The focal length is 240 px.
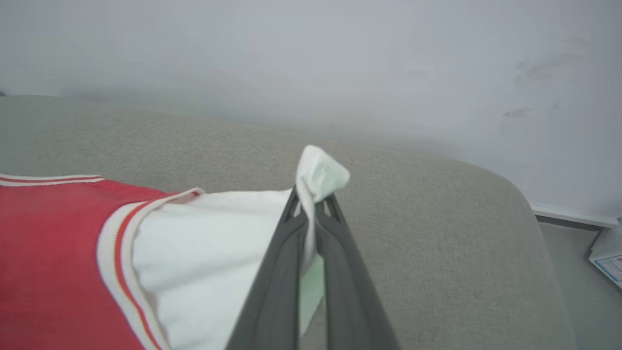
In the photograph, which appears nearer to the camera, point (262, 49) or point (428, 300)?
point (428, 300)

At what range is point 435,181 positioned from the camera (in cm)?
36.1

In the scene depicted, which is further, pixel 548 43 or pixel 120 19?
pixel 120 19

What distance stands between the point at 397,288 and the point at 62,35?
0.800 metres

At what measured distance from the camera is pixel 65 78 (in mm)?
590

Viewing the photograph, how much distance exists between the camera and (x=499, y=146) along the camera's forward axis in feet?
1.657

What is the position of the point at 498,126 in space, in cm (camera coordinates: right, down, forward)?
(38.3, -9.3, 46.5)

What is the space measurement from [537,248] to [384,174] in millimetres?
232

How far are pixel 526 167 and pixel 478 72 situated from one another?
0.312m

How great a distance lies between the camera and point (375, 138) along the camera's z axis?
557 millimetres

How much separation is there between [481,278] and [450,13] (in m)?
0.364

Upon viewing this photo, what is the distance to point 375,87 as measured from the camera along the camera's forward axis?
1.483 ft

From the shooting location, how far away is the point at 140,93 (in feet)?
1.917

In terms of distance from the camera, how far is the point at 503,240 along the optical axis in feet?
1.018

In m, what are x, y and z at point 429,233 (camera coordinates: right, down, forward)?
(0.158, 0.079, 0.307)

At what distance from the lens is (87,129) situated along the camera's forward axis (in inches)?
15.53

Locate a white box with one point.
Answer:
(607, 255)
